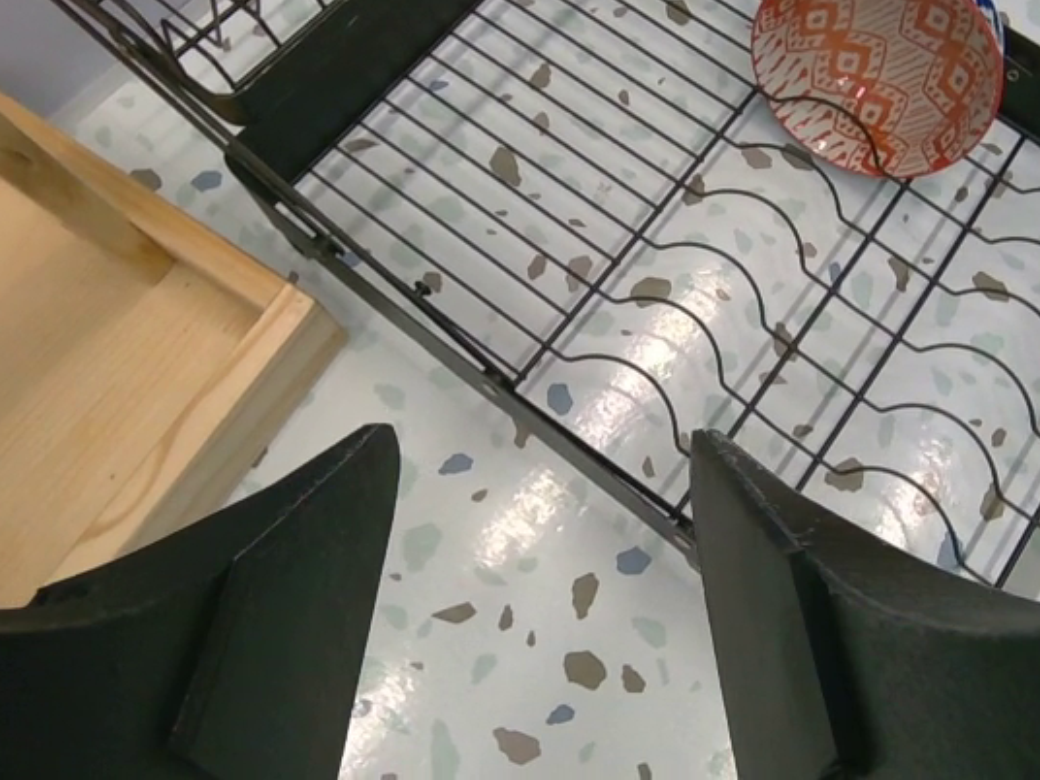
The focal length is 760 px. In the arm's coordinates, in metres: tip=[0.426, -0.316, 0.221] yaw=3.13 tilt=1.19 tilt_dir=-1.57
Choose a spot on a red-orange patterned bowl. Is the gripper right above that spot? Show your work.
Red-orange patterned bowl: at (879, 32)
Going straight down, the gripper lands at: (566, 532)
Offset right in the picture: about 0.143 m
Offset up in the picture: about 0.214 m
Picture right, in the arm's axes = (cos(yaw), sin(yaw)) = (cos(3.13), sin(3.13)) = (-1.000, 0.012)
Picture up, in the arm's axes = (-sin(yaw), cos(yaw)) = (-0.012, -1.000)
Move = offset right * picture right + offset up * picture up = 0.143 * (-1.000, 0.012) + 0.214 * (-0.012, -1.000) = (-0.146, -0.212) m
Goal = tip + move = (0.426, -0.316) + (-0.146, -0.212) = (0.280, -0.528) m
Distance to move = sqrt((-0.146)^2 + (-0.212)^2) = 0.257 m
Lined up (within 0.02 m)? 0.257 >= 0.02, so no
